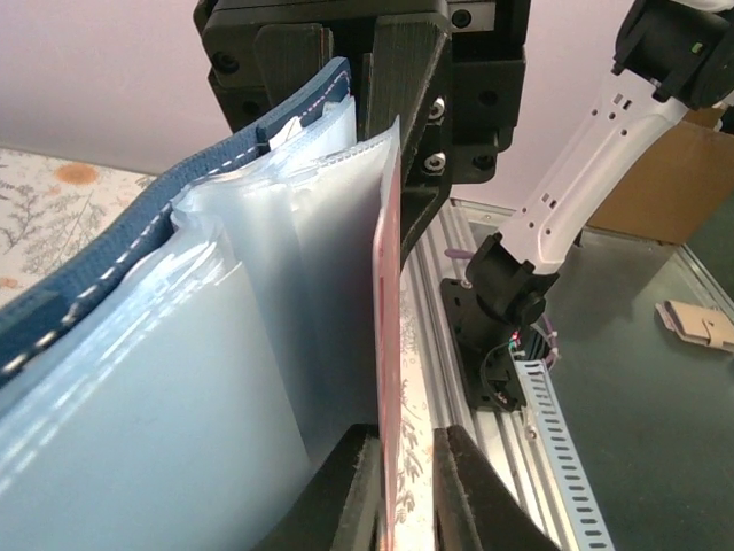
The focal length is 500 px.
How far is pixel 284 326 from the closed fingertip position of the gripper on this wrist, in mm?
36

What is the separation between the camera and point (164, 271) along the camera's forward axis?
0.195 ft

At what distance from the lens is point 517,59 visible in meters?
0.16

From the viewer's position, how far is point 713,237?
274.4 centimetres

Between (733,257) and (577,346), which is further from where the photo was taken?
(733,257)

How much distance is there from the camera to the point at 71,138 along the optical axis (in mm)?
727

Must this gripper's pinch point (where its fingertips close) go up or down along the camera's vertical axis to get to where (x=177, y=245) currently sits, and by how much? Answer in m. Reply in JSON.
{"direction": "up", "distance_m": 0.038}

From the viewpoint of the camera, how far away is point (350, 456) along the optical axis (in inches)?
3.11

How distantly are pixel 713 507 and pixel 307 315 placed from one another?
2.065ft

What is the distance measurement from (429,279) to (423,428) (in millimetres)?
230

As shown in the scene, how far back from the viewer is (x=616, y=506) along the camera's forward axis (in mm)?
488

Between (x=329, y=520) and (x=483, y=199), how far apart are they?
835 mm

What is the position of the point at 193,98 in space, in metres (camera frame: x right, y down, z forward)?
(-0.240, -0.245, 0.700)

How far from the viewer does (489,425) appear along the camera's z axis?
527mm

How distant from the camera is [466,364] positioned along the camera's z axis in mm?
571

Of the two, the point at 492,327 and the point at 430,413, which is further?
the point at 492,327

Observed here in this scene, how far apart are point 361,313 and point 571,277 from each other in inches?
29.26

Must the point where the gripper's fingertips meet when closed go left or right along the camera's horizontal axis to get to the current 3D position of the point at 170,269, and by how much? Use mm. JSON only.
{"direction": "left", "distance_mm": 31}

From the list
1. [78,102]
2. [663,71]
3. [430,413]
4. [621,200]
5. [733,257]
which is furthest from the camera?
[733,257]

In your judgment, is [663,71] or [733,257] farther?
[733,257]

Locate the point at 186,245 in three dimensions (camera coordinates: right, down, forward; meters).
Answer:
(-0.022, -0.004, 0.062)

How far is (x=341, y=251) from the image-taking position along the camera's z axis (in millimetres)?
87

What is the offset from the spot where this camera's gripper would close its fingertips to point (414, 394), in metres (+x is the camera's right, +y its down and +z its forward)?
(0.044, 0.094, 0.439)

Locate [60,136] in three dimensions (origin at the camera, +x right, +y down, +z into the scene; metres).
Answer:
(-0.431, -0.196, 0.722)

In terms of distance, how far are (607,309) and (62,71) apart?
82.3 centimetres

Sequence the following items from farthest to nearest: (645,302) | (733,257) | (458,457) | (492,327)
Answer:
1. (733,257)
2. (645,302)
3. (492,327)
4. (458,457)

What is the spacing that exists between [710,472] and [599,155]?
409mm
